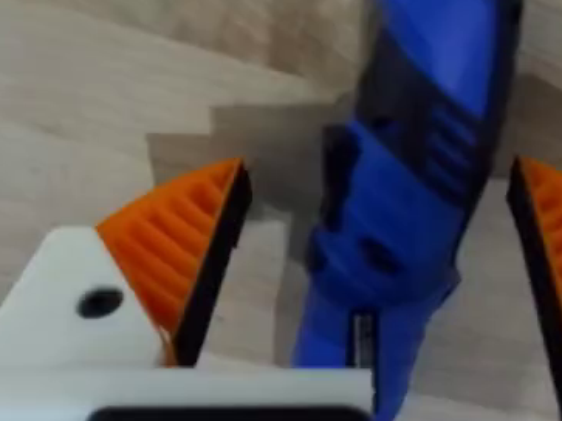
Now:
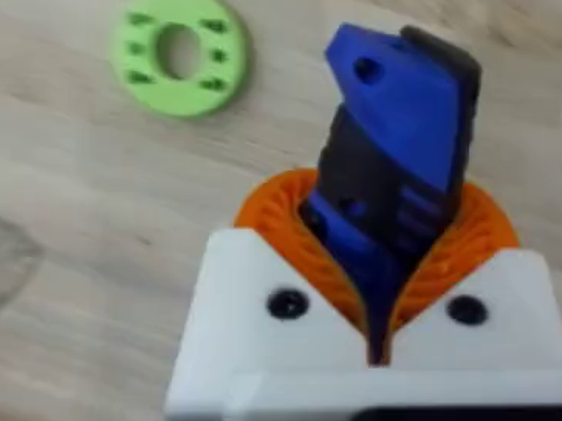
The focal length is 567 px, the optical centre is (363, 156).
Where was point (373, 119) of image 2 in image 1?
moved
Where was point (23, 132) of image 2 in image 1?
out of view
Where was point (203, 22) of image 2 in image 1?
out of view
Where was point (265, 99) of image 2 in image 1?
out of view
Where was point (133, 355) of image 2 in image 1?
out of view
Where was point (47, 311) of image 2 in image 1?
out of view
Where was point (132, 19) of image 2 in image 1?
out of view
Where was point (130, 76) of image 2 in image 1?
out of view
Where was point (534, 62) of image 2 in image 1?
hidden
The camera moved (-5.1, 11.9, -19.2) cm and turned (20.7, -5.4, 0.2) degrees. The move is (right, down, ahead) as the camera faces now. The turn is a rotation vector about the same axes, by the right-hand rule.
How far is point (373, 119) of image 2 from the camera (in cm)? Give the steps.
Same point in image 1: it moved, so can't triangulate
Depth ≈ 16.7 cm
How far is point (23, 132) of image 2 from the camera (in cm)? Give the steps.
Same point in image 1: out of view, so can't triangulate
Depth ≈ 40.5 cm
